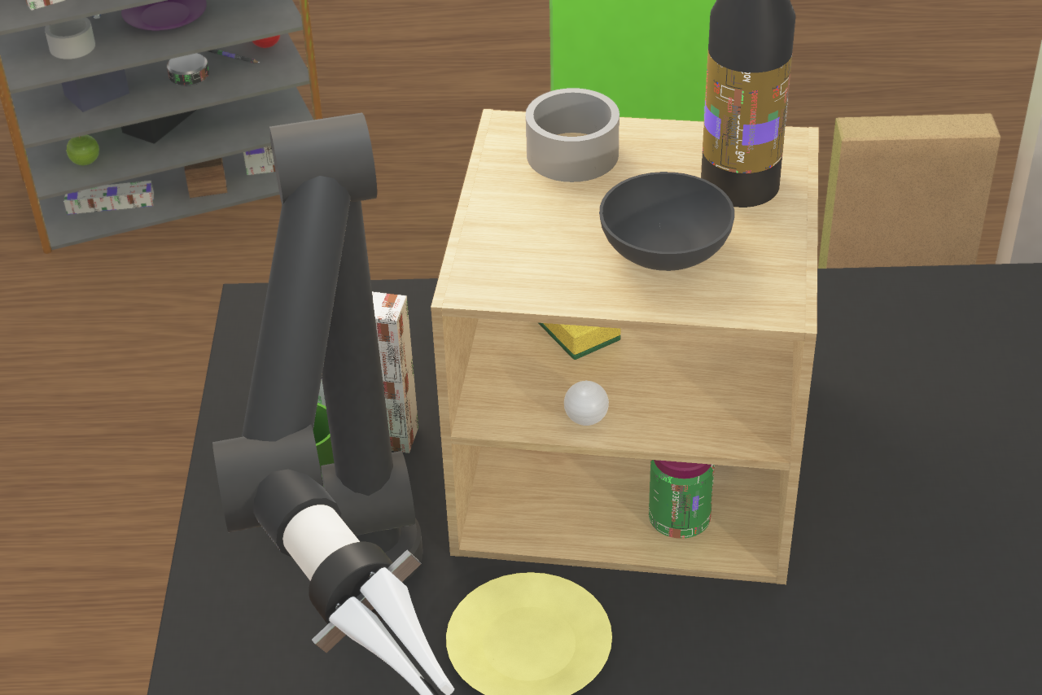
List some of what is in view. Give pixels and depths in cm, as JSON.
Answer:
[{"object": "jar", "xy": [680, 497], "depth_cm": 169.7}, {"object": "bowl", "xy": [667, 220], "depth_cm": 160.2}]

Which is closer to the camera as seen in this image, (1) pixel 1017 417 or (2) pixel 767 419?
(2) pixel 767 419

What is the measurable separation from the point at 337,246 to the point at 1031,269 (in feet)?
3.258

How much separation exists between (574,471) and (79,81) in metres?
2.065

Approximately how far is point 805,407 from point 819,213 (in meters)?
2.203

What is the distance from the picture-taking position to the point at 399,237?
12.011 ft

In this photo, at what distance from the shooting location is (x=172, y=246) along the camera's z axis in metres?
3.655

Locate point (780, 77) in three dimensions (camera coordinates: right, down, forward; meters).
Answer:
(0.233, -0.243, 1.538)

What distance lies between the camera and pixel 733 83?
1.536 metres

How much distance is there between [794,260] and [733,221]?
0.078 meters

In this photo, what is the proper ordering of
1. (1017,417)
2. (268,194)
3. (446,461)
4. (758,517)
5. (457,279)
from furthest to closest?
(268,194)
(1017,417)
(758,517)
(446,461)
(457,279)

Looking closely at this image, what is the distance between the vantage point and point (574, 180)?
165.9 centimetres

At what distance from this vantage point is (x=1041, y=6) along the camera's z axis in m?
4.296

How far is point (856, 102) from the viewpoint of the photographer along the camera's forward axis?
3998 millimetres

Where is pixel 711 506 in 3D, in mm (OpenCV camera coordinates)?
(198, 165, 1777)

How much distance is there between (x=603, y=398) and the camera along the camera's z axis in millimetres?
1619

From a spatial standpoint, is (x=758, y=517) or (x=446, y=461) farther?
(x=758, y=517)

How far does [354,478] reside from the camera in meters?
1.639
